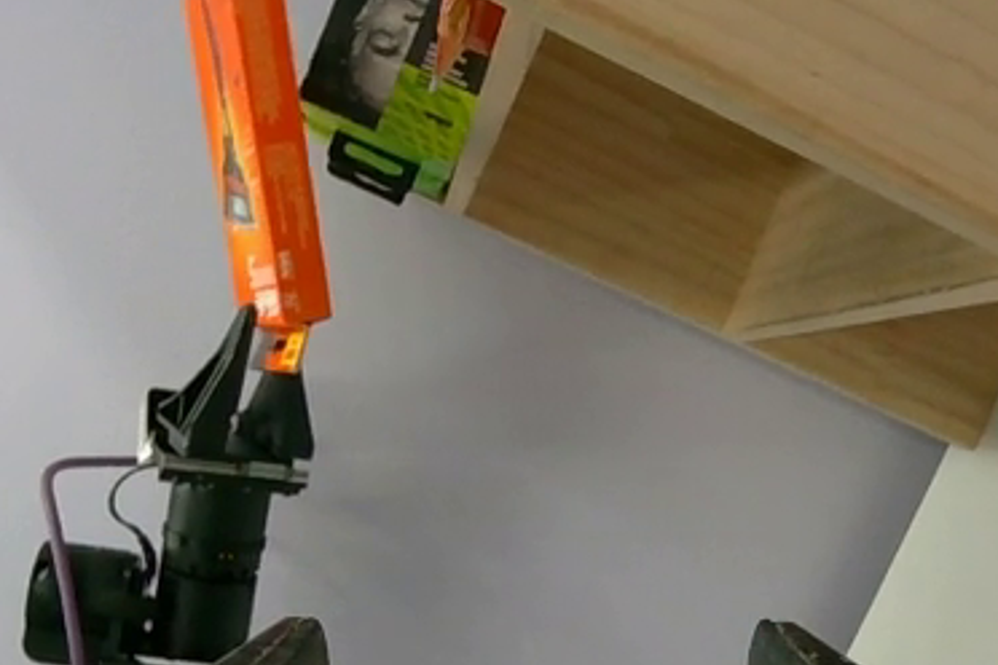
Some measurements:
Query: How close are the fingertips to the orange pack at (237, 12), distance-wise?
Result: 420 mm
